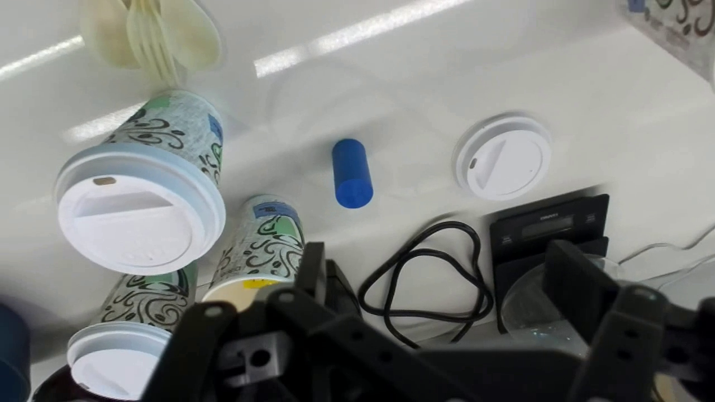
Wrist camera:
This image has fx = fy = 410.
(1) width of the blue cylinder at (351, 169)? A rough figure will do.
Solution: 28 mm
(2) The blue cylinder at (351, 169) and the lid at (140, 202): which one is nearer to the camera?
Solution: The lid
